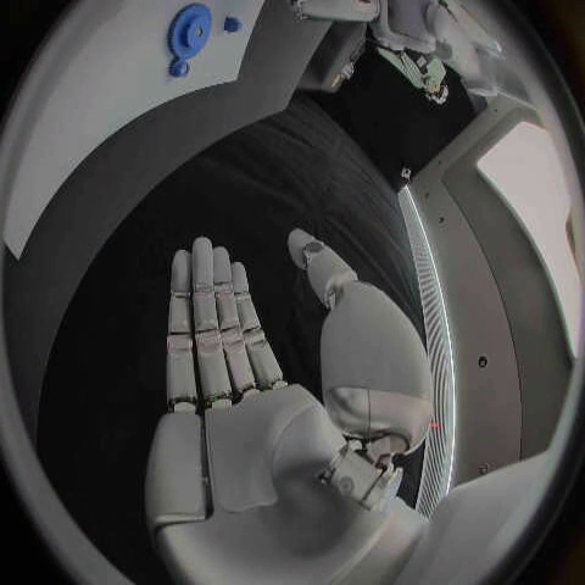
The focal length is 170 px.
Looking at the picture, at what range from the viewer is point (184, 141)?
0.714ft

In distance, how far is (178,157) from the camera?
0.752ft

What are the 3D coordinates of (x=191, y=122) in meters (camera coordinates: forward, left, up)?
(0.202, 0.168, 0.240)

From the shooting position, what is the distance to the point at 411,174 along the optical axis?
7.112ft

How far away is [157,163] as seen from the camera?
187 mm

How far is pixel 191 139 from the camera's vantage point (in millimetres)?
232

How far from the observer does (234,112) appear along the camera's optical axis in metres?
0.297

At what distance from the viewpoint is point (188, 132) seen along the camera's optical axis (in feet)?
0.688

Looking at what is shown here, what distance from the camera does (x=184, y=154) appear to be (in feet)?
0.786

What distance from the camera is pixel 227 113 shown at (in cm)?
27.5
